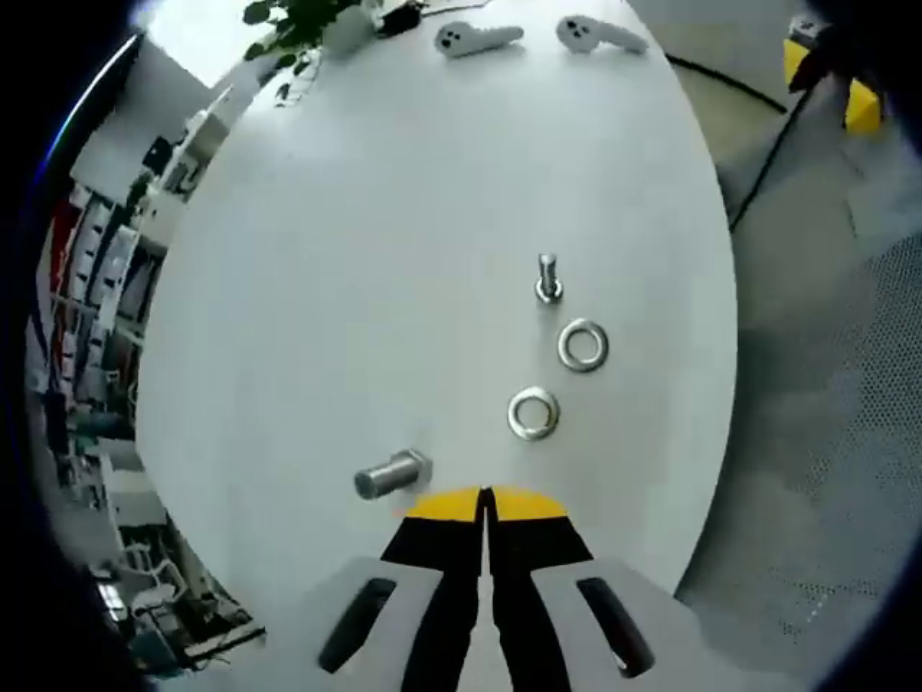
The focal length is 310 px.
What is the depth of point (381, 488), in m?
0.166
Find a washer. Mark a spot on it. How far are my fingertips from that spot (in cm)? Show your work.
Where the fingertips would meet: at (474, 469), depth ≈ 12.4 cm
Washer: at (581, 325), depth ≈ 20.9 cm
Forward = object depth − fingertip depth = 20.9 − 12.4 = 8.5 cm
Right of the fingertips ≈ 7.4 cm
Down from the fingertips ≈ -6.9 cm
Total distance = √(forward² + right² + down²) = √(8.5² + 7.4² + (-6.9)²) = 13.2 cm
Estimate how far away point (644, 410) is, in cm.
19.0
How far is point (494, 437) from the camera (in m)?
0.211
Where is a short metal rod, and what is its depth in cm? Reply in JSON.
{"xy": [408, 467], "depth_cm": 19.9}
